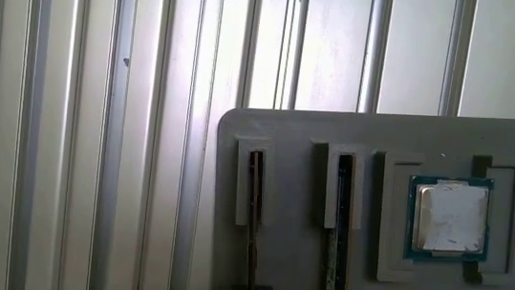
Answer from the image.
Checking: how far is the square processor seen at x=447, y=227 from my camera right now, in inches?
6.6
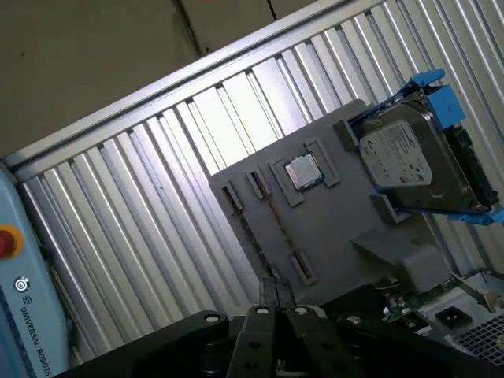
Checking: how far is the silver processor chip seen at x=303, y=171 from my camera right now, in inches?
13.8
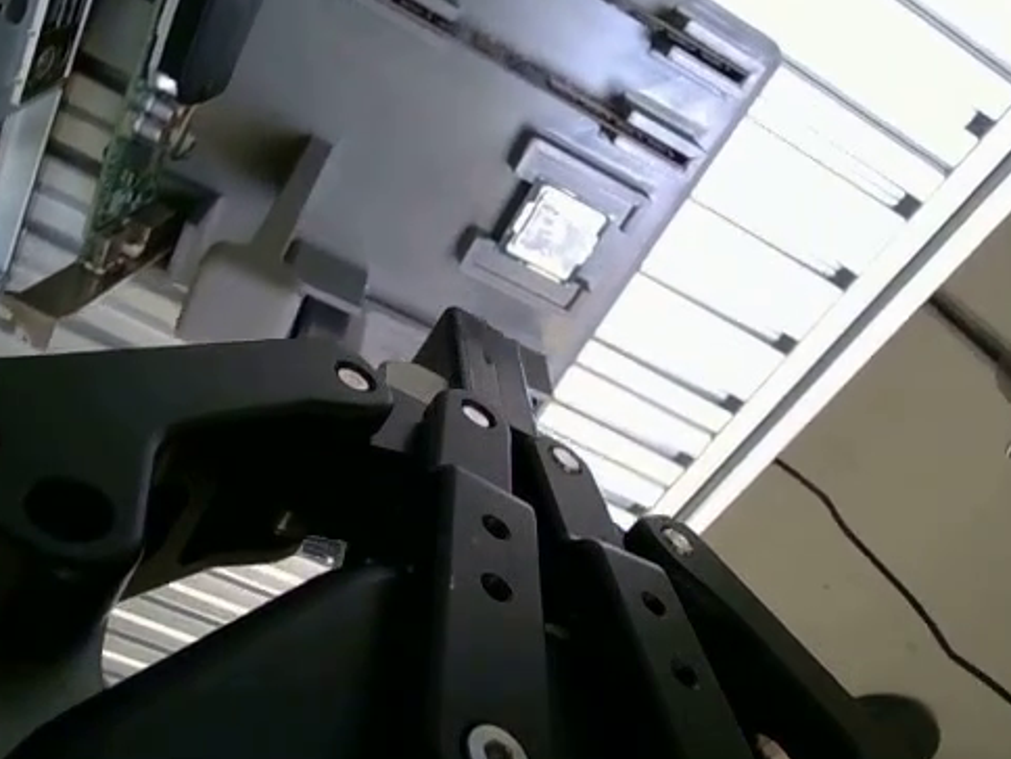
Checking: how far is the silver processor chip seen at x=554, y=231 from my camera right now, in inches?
13.5
